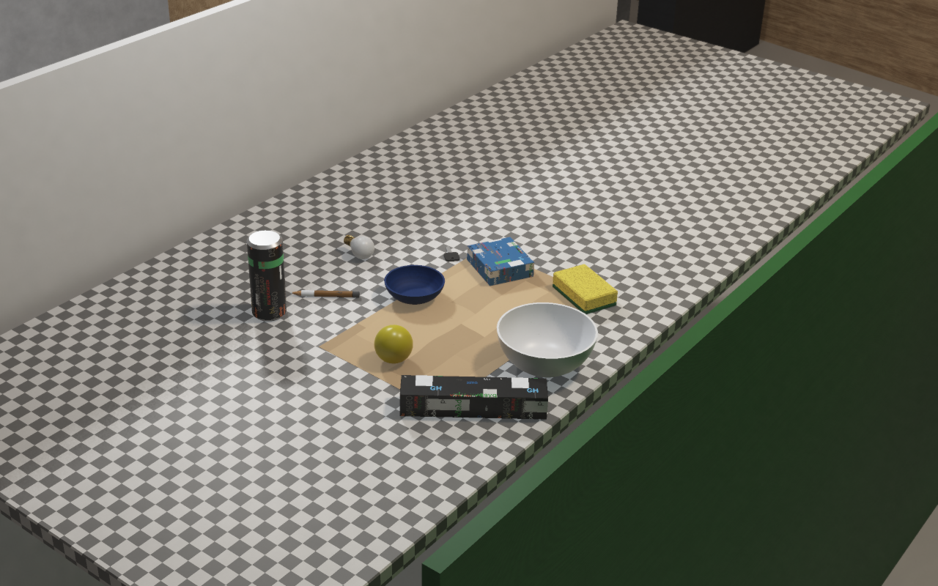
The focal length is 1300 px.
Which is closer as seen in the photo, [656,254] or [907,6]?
[656,254]

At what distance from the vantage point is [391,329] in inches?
73.94

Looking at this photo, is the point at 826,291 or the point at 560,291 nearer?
the point at 826,291

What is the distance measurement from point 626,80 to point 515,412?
124.3cm

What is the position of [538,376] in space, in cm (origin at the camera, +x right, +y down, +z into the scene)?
(10.0, 11.9, 186.2)

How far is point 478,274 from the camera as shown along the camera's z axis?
6.965ft

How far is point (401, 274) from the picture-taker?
81.84 inches

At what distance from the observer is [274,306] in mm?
1975

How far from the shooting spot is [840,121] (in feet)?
8.773

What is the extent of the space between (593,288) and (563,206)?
325 mm

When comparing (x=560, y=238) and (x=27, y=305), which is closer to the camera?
(x=27, y=305)

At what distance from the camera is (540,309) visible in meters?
1.943

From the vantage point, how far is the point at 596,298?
2.021 metres

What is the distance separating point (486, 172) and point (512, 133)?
181 mm

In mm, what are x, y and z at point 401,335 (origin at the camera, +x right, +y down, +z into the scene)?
(-97, 62, 1874)

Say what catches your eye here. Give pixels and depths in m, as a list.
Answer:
- pen (327, 294): 2.047 m
- box (500, 261): 2.105 m

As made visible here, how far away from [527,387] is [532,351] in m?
0.137

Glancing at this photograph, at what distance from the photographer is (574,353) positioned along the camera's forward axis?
75.50 inches
